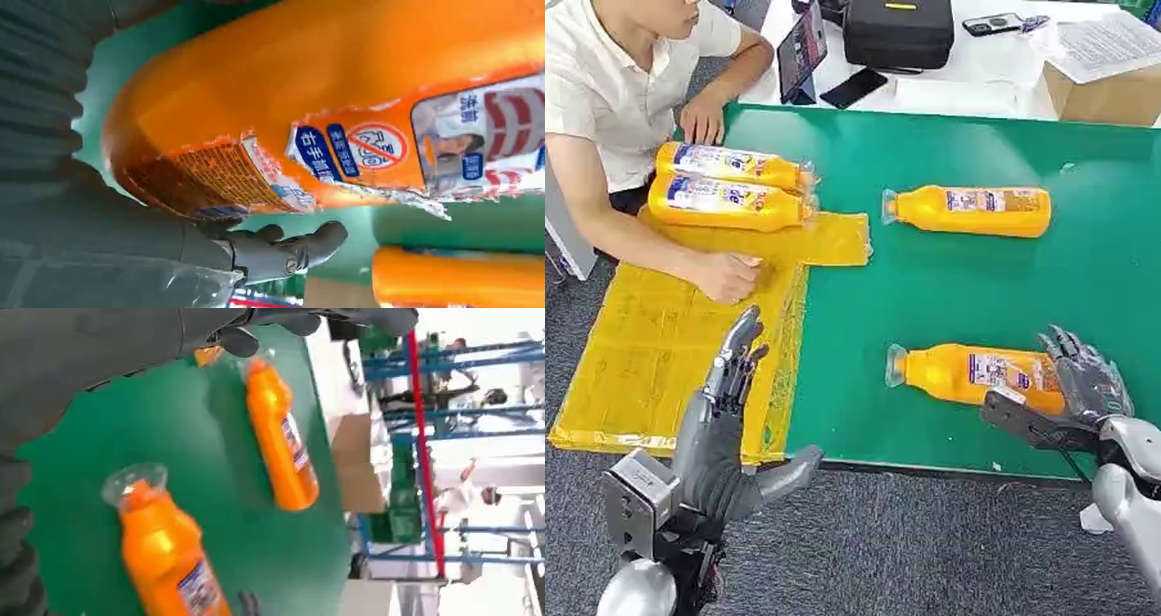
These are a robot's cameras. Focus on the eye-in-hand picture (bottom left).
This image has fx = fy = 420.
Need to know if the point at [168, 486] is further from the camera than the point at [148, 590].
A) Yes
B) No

A

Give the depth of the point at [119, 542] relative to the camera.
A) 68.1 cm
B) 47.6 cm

B

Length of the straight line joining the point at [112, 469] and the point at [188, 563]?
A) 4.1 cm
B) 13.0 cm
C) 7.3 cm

B

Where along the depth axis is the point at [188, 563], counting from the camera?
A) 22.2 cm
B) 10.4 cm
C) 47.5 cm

C

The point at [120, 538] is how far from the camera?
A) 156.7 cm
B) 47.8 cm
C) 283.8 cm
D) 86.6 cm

B

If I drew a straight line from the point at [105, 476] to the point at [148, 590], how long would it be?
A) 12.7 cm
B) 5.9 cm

A

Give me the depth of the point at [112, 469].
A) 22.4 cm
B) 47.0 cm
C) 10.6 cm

B

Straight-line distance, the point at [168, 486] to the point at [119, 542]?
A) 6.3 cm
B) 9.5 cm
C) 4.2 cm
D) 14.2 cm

B

